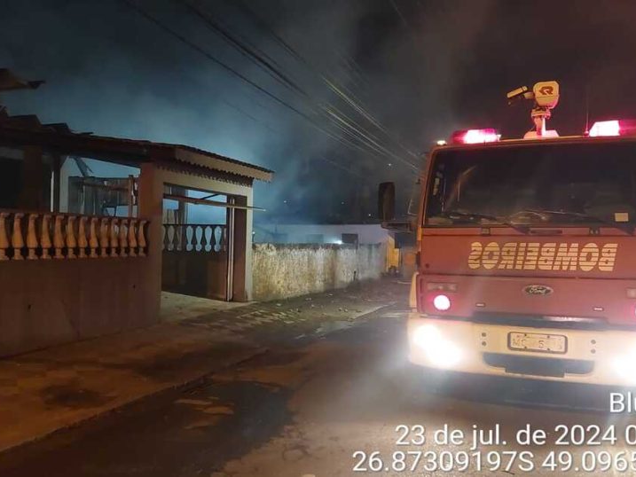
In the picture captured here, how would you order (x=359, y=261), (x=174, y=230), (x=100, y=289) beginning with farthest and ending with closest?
(x=359, y=261) > (x=174, y=230) > (x=100, y=289)

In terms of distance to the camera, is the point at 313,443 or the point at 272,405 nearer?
the point at 313,443

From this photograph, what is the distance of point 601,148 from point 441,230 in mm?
1665

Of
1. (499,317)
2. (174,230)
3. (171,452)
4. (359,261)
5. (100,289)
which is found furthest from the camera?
(359,261)

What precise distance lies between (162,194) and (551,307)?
6.95 m

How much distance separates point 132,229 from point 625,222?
7.06 meters

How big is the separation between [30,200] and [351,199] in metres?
38.8

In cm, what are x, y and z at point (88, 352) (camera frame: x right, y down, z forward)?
(-295, 146, 806)

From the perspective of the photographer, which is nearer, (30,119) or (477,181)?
(477,181)

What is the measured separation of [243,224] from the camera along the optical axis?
13722mm

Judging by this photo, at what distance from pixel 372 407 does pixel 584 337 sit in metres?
1.95

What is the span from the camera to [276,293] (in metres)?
15.4

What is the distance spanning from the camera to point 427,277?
608 cm

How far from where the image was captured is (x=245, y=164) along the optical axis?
42.6ft

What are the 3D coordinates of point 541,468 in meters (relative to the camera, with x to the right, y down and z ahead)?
(1.54, 1.59, 4.50)

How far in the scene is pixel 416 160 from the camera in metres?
26.0

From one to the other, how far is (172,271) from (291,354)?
6549 millimetres

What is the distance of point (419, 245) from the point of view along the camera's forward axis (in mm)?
6206

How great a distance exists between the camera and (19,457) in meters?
4.63

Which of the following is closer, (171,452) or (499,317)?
(171,452)

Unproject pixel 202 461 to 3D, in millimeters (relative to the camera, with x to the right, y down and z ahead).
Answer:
(-832, 1609, 4567)

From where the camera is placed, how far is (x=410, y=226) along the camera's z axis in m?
6.92

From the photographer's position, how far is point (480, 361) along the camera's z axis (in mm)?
5841
